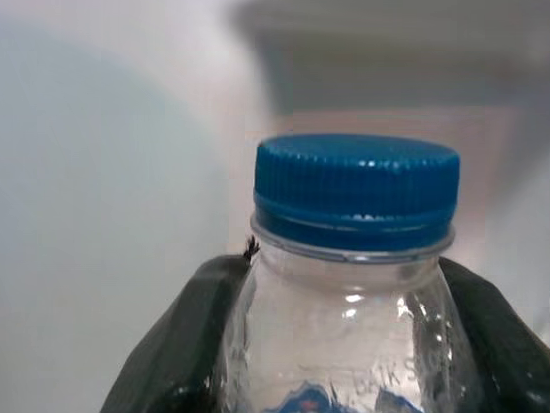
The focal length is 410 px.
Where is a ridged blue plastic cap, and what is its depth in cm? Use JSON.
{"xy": [356, 186], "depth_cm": 6.0}
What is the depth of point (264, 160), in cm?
6.5
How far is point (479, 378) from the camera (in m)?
0.063
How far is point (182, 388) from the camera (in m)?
0.058
